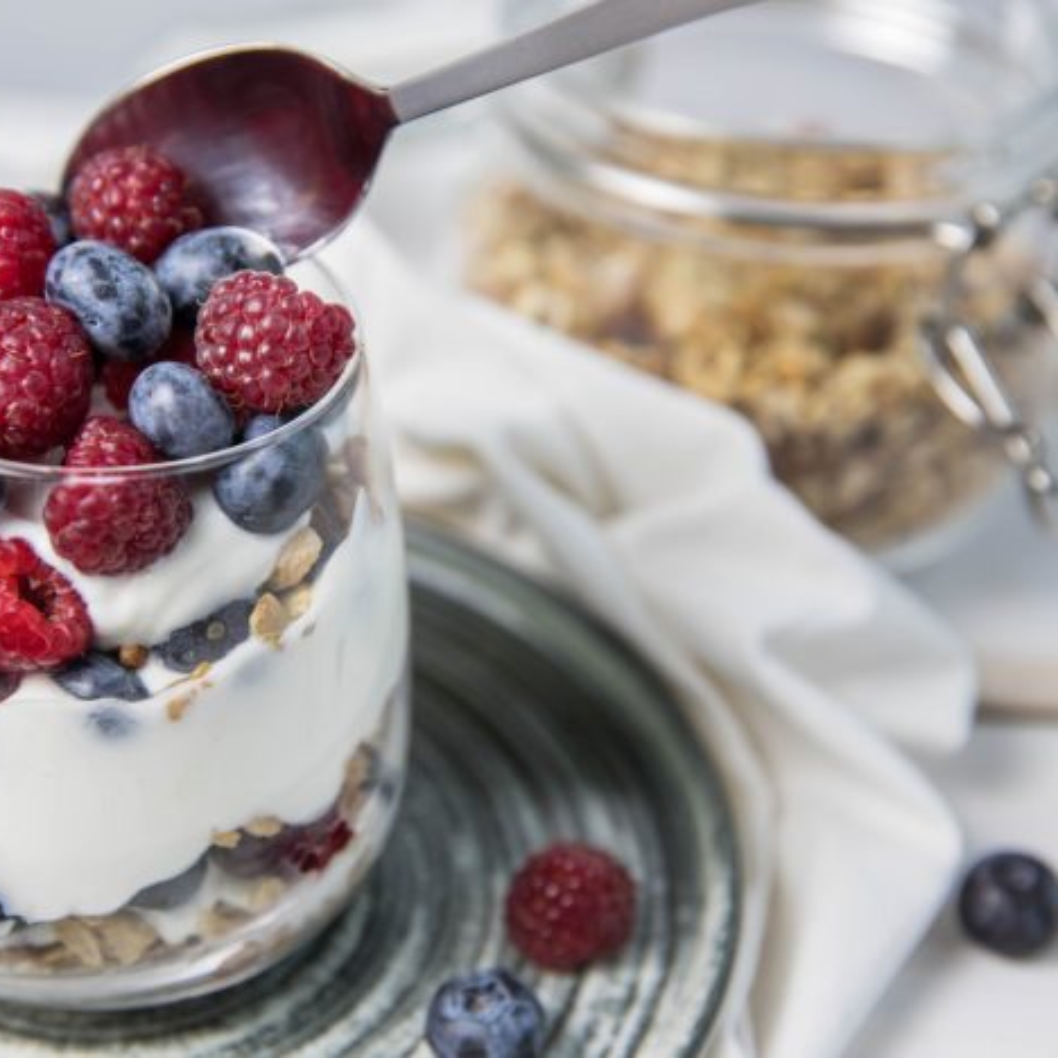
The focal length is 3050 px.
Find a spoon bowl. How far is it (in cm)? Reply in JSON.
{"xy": [256, 139], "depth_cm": 44.0}
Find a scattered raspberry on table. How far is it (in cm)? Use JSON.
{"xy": [570, 907], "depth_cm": 43.7}
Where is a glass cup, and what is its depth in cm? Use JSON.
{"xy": [68, 762], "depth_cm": 38.4}
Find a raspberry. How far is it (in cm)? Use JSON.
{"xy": [14, 376], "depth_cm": 37.4}
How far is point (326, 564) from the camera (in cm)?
39.2
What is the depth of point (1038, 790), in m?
0.501
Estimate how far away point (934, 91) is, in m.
0.582
